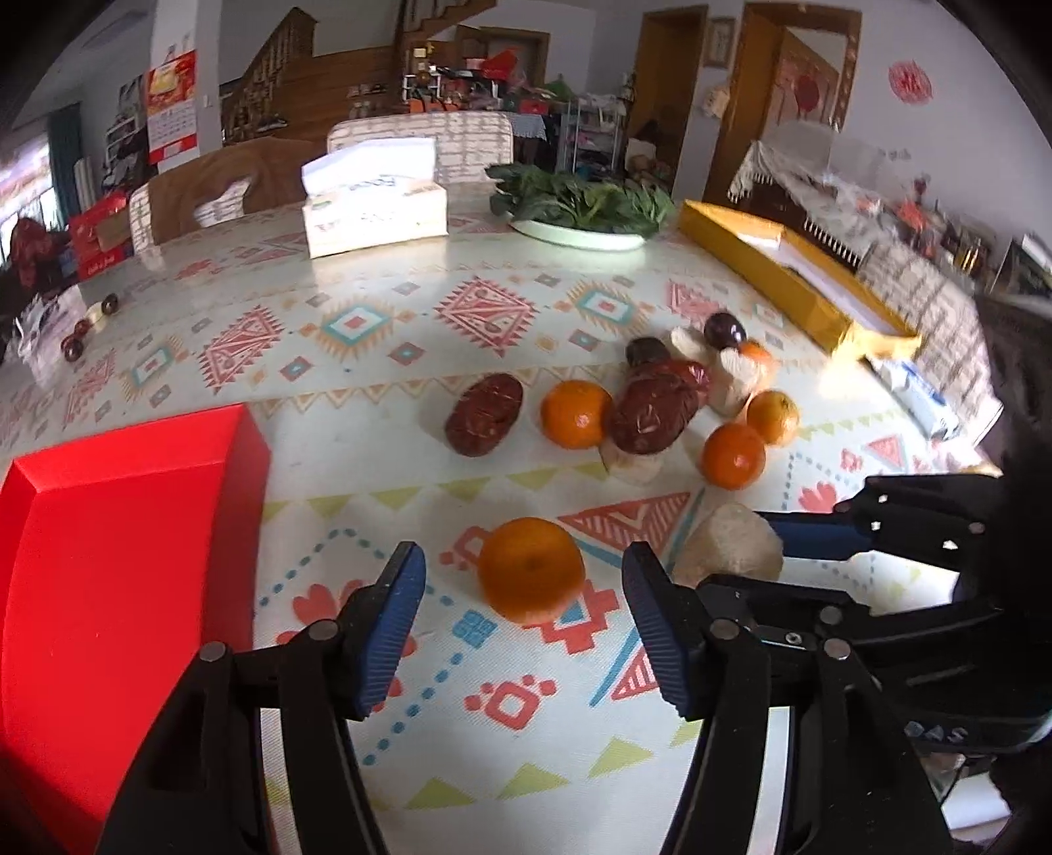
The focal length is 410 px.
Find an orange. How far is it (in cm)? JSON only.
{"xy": [531, 569], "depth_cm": 12.1}
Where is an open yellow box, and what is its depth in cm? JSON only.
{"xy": [789, 283], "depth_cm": 32.0}
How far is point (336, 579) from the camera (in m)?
0.138
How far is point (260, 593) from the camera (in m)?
0.128
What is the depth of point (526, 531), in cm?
12.7
